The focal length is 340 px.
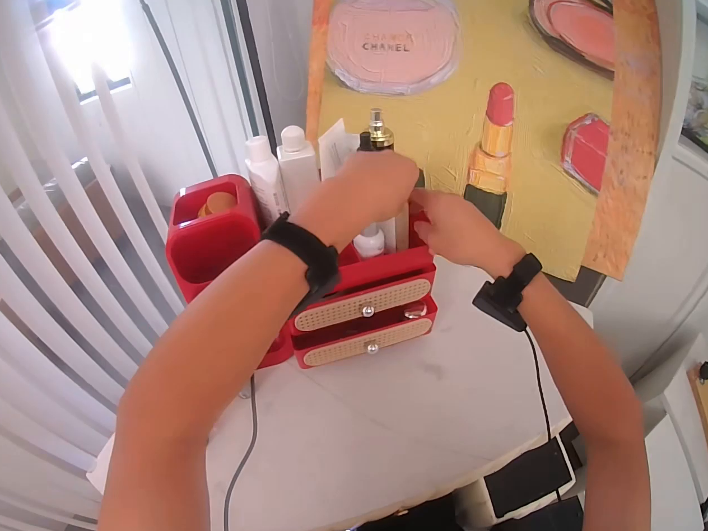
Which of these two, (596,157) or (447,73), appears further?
(447,73)

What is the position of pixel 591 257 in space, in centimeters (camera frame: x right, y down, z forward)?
(65.1, -4.2, 77.1)

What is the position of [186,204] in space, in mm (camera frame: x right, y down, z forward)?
(-225, -88, 425)

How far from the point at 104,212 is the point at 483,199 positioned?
36.54 inches

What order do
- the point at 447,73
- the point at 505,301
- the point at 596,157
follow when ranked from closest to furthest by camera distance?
the point at 505,301, the point at 596,157, the point at 447,73

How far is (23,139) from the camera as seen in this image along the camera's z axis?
0.40 meters

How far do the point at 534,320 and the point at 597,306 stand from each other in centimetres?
89.2

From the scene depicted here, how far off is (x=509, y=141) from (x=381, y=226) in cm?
54.4

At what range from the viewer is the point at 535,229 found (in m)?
0.79

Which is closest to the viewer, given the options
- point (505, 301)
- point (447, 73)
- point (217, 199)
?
point (505, 301)

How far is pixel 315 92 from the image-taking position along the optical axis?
0.93 metres

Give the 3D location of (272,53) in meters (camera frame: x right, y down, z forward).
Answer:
(-0.253, -0.749, 1.004)

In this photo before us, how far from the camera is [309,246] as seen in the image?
0.856ft

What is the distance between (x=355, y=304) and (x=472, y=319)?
0.776 feet

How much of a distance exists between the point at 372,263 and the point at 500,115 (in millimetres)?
593

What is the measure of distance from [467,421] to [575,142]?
27.62 inches

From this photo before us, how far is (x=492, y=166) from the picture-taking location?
2.599 feet

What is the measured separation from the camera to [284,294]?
0.811ft

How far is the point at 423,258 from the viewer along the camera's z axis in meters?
0.47

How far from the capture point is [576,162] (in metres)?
0.69

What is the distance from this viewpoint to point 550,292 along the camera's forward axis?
311mm

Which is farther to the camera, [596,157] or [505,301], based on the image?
[596,157]

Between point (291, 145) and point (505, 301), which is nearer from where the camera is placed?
point (505, 301)
